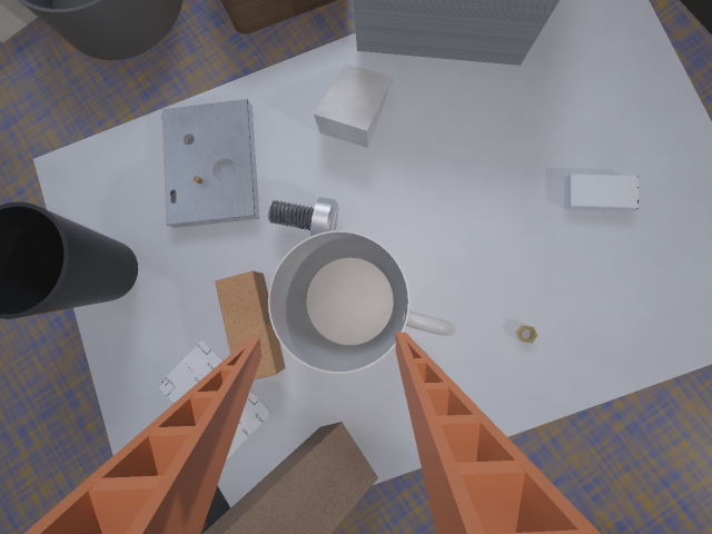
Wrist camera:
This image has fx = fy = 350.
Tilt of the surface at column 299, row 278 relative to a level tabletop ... 86 degrees
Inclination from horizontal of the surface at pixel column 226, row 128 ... 0 degrees
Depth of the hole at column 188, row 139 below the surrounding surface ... 0.6 centimetres
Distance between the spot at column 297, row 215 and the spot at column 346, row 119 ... 8.7 centimetres
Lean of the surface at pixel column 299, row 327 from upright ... 4 degrees
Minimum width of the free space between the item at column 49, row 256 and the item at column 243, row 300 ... 7.9 centimetres
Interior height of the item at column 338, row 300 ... 8.5 centimetres
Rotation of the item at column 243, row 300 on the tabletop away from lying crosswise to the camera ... 75 degrees
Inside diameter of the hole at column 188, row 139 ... 1.0 centimetres
